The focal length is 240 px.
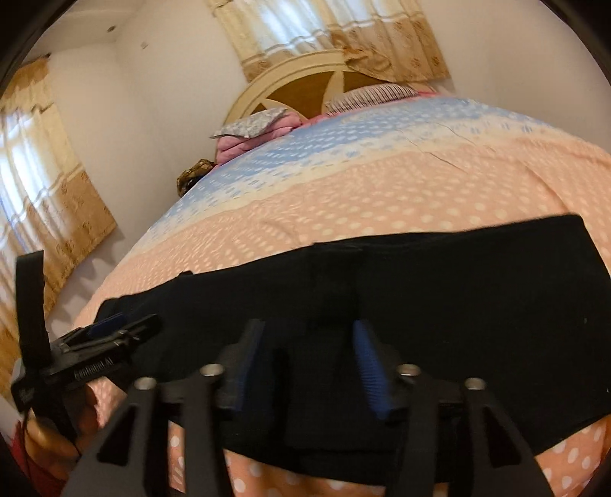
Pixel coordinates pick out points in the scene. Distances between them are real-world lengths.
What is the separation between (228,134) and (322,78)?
80.2 centimetres

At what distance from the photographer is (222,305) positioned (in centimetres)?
18.5

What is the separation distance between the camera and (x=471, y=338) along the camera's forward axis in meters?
0.099

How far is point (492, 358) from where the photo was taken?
0.083 metres

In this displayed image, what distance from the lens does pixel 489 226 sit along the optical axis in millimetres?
137

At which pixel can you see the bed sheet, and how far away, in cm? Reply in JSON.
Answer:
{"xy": [382, 190], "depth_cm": 23.3}

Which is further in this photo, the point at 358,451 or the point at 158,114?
the point at 158,114

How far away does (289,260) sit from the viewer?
18.7cm

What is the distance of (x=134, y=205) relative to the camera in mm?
1422

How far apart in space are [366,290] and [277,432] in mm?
100

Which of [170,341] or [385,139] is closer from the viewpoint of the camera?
[170,341]

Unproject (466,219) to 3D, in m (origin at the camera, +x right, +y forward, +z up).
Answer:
(0.125, 0.154, 0.036)

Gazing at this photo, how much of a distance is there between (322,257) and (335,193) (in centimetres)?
12.1

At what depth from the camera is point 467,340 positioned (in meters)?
0.100

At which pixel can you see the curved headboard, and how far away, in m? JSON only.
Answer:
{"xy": [305, 88], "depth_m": 1.388}

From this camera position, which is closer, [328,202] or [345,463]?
[345,463]

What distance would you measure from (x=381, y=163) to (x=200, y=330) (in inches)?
11.72

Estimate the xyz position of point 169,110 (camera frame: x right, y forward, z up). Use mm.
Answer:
(-1251, 1523, 1389)

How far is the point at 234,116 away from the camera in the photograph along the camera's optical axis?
1566mm
